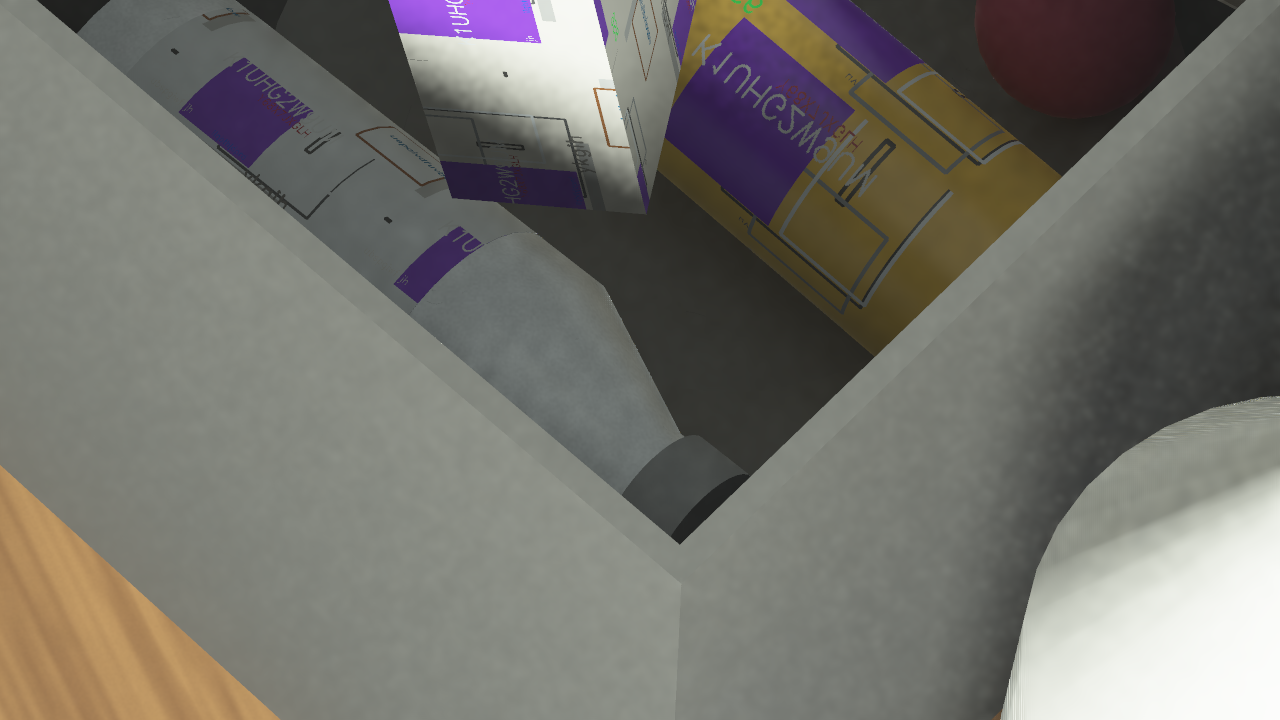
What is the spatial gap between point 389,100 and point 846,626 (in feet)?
0.775

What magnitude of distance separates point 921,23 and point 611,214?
0.086m

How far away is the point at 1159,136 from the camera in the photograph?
59.9cm

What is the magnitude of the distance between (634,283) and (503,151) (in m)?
0.140

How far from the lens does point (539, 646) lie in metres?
0.623

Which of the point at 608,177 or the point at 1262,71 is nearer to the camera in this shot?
the point at 1262,71

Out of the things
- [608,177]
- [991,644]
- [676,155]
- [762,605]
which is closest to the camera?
[762,605]

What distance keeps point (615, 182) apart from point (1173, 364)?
10.9 cm

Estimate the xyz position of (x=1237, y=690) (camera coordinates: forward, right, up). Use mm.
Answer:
(498, 78, -43)

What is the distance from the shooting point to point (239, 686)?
785mm

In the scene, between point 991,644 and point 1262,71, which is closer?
point 1262,71

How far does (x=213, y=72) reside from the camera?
76.6cm

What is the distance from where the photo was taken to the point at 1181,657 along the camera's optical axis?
0.504 metres

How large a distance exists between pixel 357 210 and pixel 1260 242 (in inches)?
6.93

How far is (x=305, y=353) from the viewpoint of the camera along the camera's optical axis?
60.8 cm

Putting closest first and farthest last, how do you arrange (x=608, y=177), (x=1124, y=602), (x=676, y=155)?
(x=1124, y=602) < (x=608, y=177) < (x=676, y=155)

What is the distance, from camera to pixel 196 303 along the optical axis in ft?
2.074

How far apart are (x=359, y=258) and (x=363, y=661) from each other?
0.276 ft

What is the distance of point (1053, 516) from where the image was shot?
0.709m

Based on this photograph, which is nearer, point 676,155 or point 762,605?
point 762,605

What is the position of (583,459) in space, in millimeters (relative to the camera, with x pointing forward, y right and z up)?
(731, -11, -19)

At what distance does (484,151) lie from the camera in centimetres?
68.8

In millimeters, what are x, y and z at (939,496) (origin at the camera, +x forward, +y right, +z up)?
(636, 50, -23)
